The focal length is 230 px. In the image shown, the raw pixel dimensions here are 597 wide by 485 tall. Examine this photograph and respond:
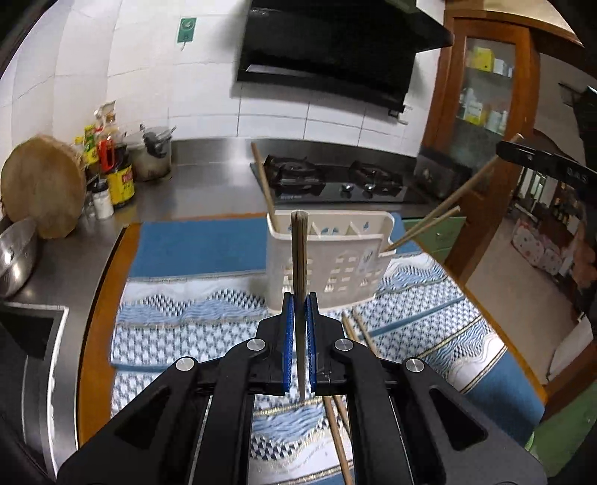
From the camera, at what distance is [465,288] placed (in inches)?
17.80

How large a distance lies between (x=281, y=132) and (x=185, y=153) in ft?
1.508

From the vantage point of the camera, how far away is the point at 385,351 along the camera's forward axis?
30.1 cm

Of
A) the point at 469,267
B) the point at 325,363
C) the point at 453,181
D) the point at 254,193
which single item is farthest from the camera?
the point at 469,267

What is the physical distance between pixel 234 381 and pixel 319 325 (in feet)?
0.145

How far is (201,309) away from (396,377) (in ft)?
1.038

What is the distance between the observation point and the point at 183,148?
0.866 m

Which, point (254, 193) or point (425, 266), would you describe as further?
point (254, 193)

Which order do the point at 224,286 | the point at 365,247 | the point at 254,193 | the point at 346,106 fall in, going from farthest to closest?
the point at 346,106
the point at 254,193
the point at 224,286
the point at 365,247

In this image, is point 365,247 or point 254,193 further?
point 254,193

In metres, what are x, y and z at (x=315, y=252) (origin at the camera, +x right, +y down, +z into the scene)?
(0.018, 0.013, 0.278)

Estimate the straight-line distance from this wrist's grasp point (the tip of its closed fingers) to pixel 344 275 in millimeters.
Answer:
197

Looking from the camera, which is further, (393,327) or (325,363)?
(393,327)

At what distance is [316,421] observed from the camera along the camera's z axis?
210 mm

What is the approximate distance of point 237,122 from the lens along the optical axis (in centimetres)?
90.8

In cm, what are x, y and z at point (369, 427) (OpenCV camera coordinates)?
(1.7, 4.6, 4.1)

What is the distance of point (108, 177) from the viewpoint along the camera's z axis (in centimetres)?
47.7

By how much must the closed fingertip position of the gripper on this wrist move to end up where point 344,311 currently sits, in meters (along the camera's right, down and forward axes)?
(0.071, 0.078, 0.226)

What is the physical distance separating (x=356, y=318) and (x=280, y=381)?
30.7 centimetres

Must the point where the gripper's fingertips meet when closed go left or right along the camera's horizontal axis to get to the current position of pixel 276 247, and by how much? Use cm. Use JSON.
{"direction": "left", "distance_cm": 2.9}

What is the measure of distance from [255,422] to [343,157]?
120.0 cm

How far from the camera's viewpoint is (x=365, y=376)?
6.0 cm

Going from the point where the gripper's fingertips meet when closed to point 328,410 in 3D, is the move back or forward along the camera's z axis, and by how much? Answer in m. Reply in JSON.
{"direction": "forward", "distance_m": 0.090}

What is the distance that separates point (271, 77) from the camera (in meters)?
0.781

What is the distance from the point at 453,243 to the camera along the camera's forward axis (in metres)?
1.137

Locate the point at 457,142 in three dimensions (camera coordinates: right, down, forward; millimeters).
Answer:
(969, -615, 1090)

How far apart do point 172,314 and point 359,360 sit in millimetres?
322
